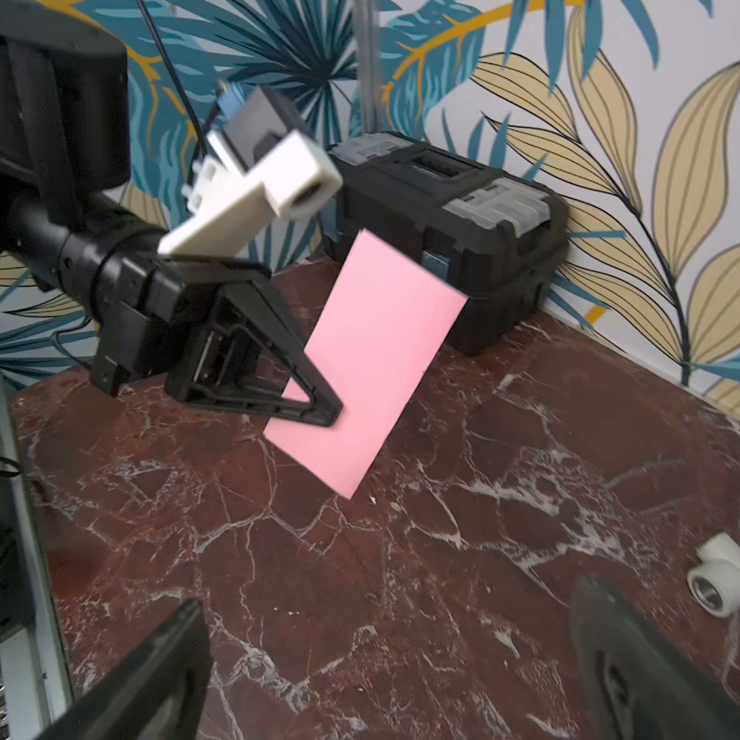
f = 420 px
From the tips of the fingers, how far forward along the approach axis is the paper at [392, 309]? Approximately 0.130 m
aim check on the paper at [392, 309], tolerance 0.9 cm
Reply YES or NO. NO
